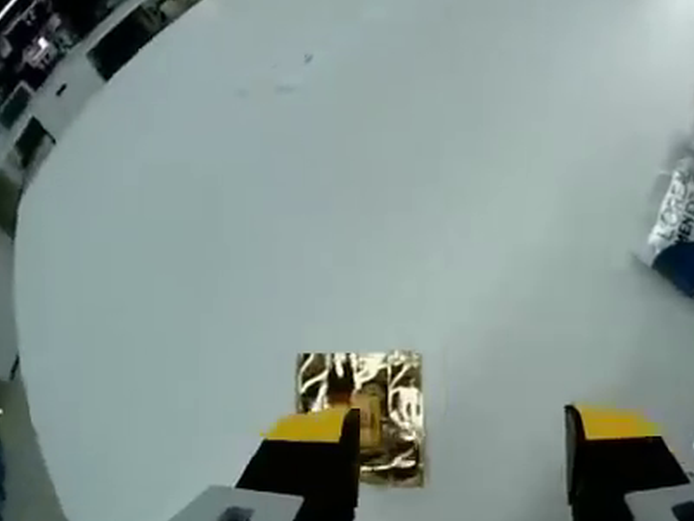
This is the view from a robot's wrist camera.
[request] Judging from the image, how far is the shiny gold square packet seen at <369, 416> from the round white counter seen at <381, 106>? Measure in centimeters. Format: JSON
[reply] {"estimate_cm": 20.0}
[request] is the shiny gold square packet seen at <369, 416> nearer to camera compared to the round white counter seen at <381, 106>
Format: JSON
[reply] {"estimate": true}
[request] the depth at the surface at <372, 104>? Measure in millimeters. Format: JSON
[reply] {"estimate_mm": 248}
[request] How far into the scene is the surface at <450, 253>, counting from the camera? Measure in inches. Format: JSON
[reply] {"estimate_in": 7.0}
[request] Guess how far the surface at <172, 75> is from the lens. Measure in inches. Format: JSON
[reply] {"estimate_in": 16.8}
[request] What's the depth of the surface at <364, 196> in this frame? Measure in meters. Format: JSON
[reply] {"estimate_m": 0.212}
